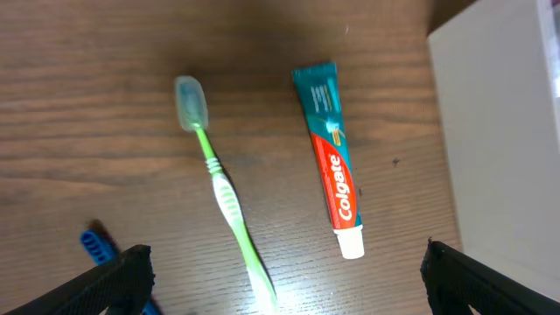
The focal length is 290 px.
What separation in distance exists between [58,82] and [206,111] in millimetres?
109

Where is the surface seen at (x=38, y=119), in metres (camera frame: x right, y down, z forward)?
(-0.172, -0.027, 0.198)

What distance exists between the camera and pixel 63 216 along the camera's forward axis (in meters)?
0.199

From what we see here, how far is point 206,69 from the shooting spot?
21.2cm

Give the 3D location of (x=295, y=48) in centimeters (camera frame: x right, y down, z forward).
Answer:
(1.0, -8.5, 22.1)

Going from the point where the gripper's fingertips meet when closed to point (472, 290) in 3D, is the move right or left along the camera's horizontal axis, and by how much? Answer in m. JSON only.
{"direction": "right", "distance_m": 0.047}

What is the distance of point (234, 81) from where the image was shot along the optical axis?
0.215 metres

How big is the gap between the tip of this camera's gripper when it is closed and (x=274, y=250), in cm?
12.6

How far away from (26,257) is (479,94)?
1.095 feet

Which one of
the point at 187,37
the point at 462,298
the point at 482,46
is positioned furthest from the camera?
the point at 187,37

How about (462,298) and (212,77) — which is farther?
(212,77)

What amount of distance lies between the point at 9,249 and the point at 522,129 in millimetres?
342

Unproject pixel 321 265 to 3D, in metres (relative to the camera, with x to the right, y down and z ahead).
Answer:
(0.031, 0.083, 0.220)

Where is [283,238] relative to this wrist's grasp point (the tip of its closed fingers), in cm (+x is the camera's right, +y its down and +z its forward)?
(0.2, 2.8, 12.2)

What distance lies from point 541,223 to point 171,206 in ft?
0.775

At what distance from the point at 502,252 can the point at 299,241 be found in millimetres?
143

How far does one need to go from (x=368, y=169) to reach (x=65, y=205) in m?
0.225

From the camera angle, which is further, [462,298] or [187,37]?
[187,37]

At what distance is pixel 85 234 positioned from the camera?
19.1 cm

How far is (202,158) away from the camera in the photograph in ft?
0.692

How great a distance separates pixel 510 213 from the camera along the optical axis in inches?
7.27

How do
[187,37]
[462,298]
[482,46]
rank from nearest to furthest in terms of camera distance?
[462,298] < [482,46] < [187,37]

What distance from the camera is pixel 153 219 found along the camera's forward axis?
20.6cm

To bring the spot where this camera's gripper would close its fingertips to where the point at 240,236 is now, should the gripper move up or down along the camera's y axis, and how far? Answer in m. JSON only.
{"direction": "down", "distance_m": 0.022}

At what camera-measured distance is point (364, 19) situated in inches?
8.98

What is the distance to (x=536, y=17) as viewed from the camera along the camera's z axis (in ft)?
0.490
